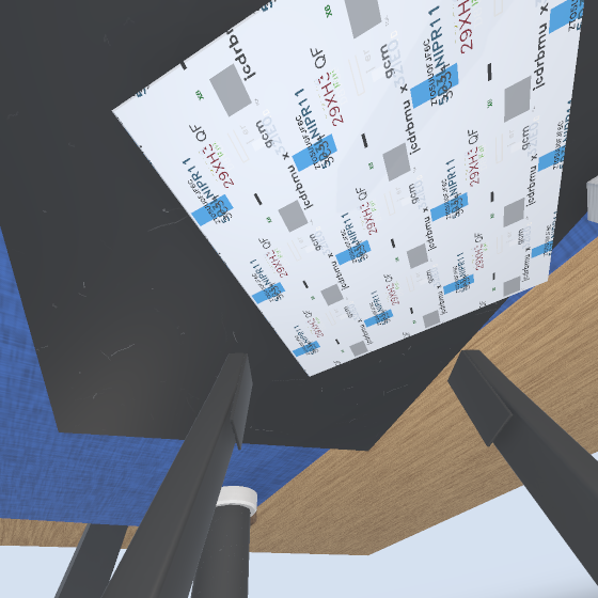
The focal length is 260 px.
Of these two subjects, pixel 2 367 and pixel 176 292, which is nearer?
pixel 176 292

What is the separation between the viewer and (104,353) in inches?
8.69

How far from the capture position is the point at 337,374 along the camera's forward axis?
27.0 cm

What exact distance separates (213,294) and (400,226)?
14.1cm

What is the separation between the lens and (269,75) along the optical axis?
0.09m

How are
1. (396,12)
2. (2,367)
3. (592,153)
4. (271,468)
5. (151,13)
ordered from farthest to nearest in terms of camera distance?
1. (271,468)
2. (2,367)
3. (592,153)
4. (151,13)
5. (396,12)

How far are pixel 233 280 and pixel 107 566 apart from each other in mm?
1966

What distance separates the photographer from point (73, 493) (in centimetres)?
35.5

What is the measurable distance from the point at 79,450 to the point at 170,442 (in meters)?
0.10

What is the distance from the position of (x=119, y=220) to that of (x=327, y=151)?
0.448 feet

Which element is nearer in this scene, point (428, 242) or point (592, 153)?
point (428, 242)

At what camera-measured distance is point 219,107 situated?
0.10m

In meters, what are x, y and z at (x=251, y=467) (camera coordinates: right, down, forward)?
(-0.068, 0.241, 0.367)

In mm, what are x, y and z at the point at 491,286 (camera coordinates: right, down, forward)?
(122, -8, 163)

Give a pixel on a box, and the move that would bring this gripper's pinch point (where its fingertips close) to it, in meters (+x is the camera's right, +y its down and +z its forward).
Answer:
[371,159], offset (0.008, -0.094, -0.005)

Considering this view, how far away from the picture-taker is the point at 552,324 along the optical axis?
157.8 centimetres

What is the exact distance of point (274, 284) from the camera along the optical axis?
145mm

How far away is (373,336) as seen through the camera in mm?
177
